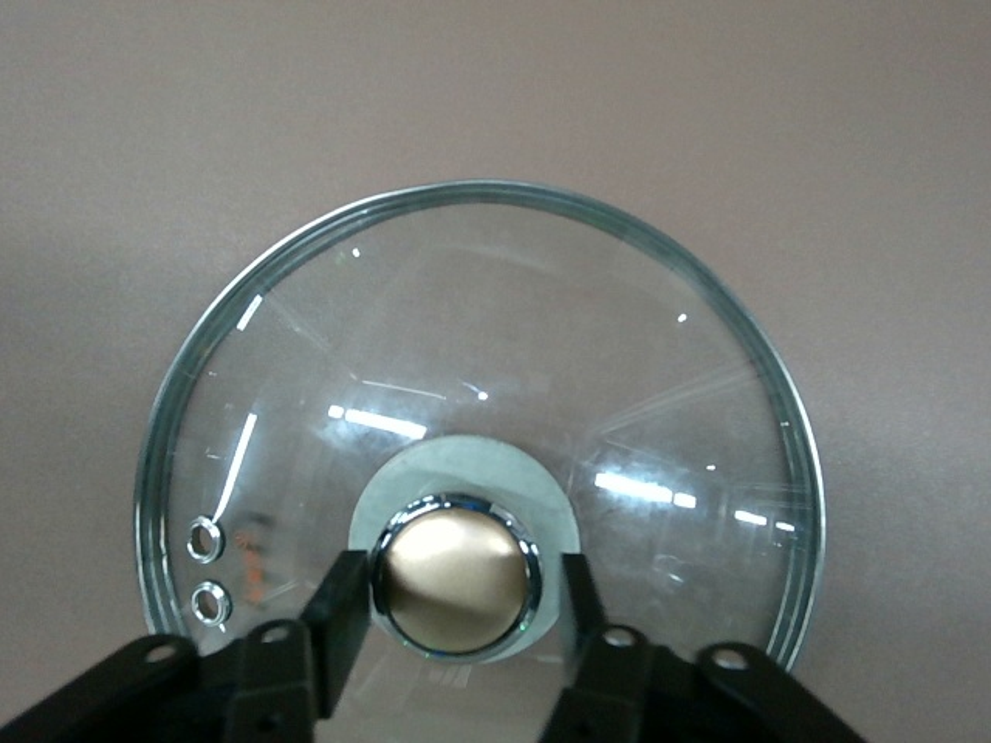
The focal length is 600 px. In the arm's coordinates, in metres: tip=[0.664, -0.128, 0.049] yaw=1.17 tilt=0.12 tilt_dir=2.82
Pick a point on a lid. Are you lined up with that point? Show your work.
Lid: pixel (511, 342)
Going straight down, the gripper lands at: (462, 605)
Gap right in the image ~ 0.015 m
Gap up in the image ~ 0.076 m
Image right, in the arm's axes = (cos(yaw), sin(yaw)) = (cos(1.17), sin(1.17)) = (0.390, 0.921)
Image up, in the arm's axes = (-sin(yaw), cos(yaw)) = (-0.921, 0.390)
Move = gap right * image right + gap up * image up = 0.015 * (0.390, 0.921) + 0.076 * (-0.921, 0.390) = (-0.064, 0.043) m
New position = tip + move = (0.664, -0.128) + (-0.064, 0.043) = (0.600, -0.085) m
Length of the move = sqrt((-0.064)**2 + 0.043**2) = 0.077 m
Lined up (within 0.02 m)? 0.077 >= 0.02, so no
